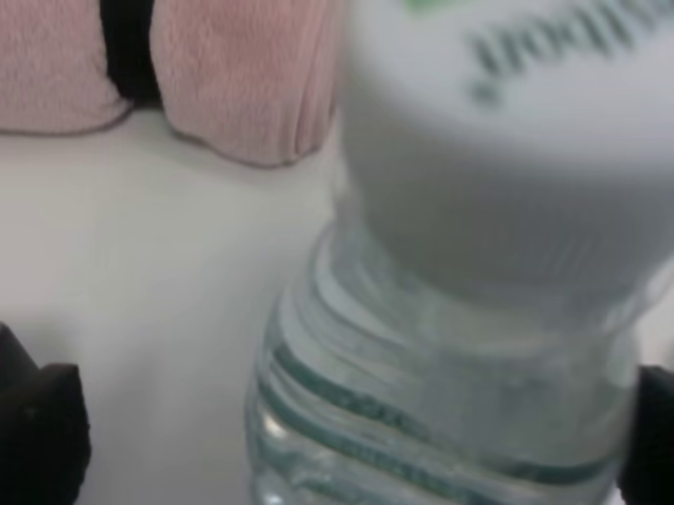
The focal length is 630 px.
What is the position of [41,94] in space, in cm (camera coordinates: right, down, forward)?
(-12.4, -6.9, 27.1)

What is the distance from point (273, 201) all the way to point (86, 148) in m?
0.09

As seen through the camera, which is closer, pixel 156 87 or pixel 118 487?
pixel 118 487

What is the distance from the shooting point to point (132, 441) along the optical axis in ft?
0.69

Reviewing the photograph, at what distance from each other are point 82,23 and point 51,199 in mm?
75

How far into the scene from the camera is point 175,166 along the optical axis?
291 mm

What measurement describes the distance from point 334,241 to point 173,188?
0.08 metres

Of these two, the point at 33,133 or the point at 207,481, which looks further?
the point at 33,133

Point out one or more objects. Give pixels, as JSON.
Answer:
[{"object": "bottle", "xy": [443, 315]}]

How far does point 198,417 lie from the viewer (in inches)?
8.48

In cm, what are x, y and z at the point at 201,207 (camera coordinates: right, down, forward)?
(-5.8, -2.1, 27.5)

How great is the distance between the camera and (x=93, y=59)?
0.868 feet

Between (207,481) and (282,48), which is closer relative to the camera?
(207,481)

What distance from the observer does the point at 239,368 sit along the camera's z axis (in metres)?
0.23

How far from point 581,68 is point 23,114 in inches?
9.41

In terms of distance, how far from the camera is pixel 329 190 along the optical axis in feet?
0.93

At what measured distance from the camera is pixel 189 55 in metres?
0.25

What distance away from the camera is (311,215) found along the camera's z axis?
0.897 ft
